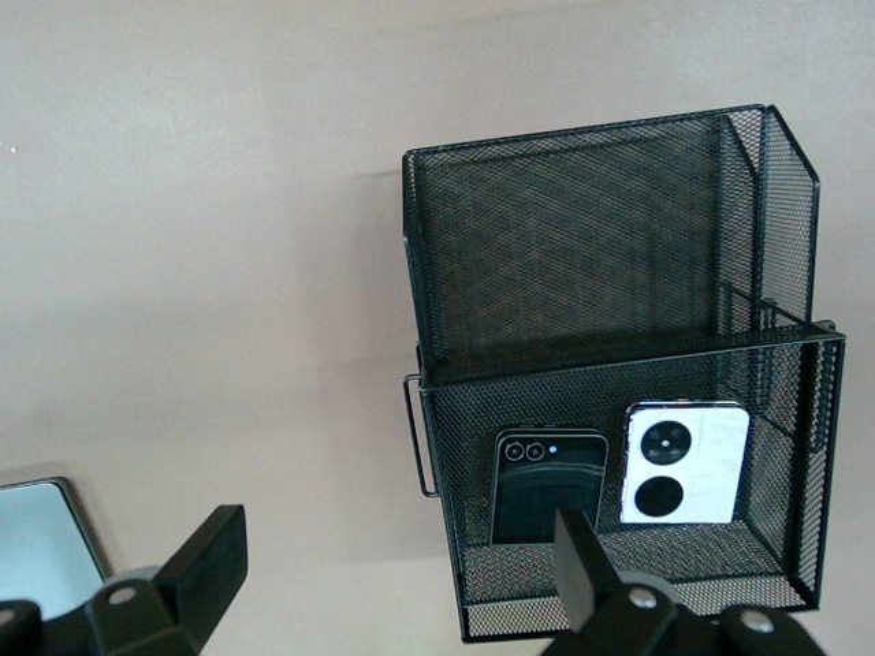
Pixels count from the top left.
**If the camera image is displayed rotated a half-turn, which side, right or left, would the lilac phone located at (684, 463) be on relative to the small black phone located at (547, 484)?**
Left.

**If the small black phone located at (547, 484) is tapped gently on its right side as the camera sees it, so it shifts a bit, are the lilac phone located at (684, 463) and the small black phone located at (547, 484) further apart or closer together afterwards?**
Further apart.

